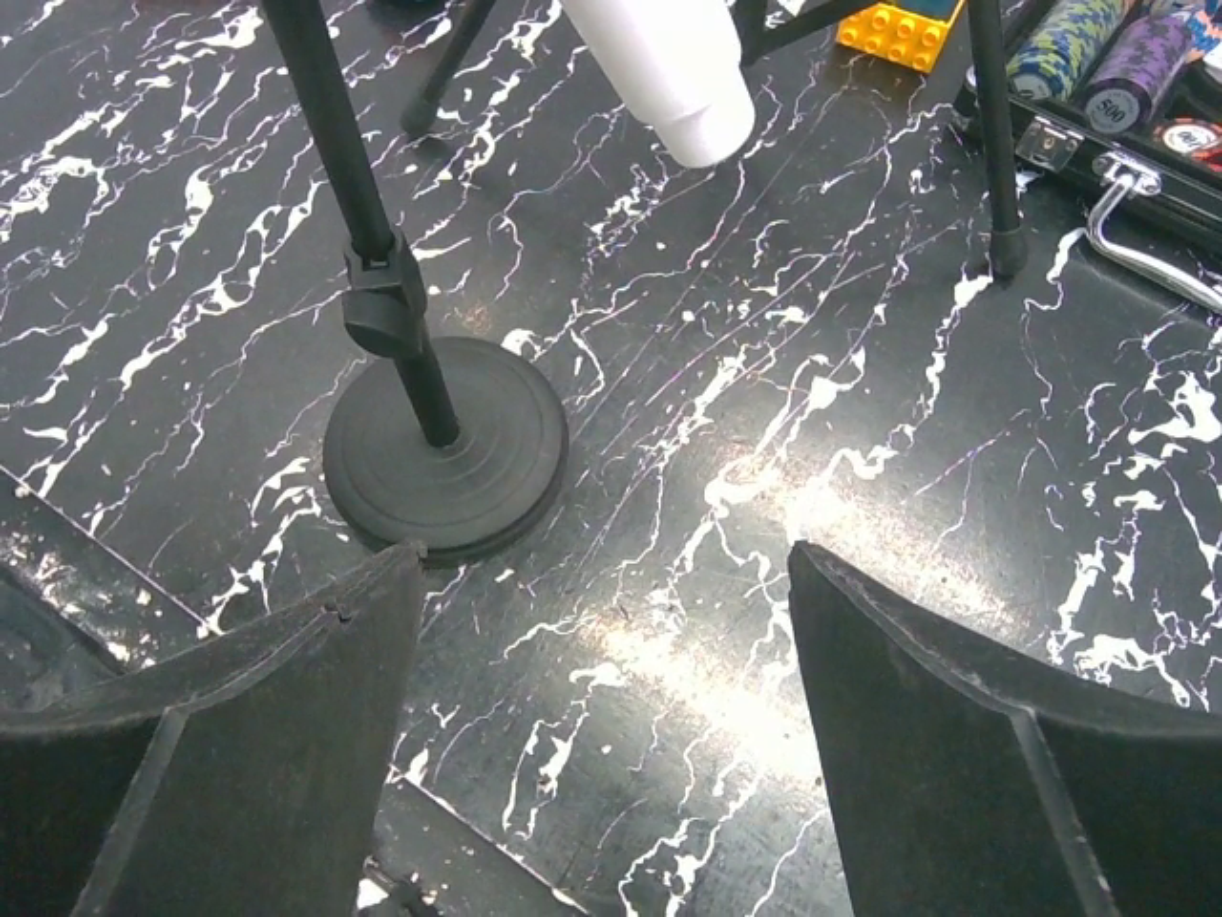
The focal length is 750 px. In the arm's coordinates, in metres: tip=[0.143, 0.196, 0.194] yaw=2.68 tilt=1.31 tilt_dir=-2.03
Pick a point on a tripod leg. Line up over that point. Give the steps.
Tripod leg: at (417, 119)
Spot straight below the gripper: (609, 702)
Gap right in the image ≈ -0.114 m
Gap up in the image ≈ 0.324 m
Image right, in the arm's axes = (cos(yaw), sin(yaw)) = (cos(2.68), sin(2.68)) = (-0.895, 0.445)
Image up, in the arm's axes = (-sin(yaw), cos(yaw)) = (-0.445, -0.895)
Move = gap right × image right + gap up × image up = -0.114 × (-0.895, 0.445) + 0.324 × (-0.445, -0.895) = (-0.042, -0.341) m
Target = tip + move = (0.143, 0.196) + (-0.042, -0.341) = (0.101, -0.145) m
Length of the move = √((-0.042)² + (-0.341)²) = 0.344 m
Lined up before moving (within 0.02 m)? 0.344 ≥ 0.02, so no
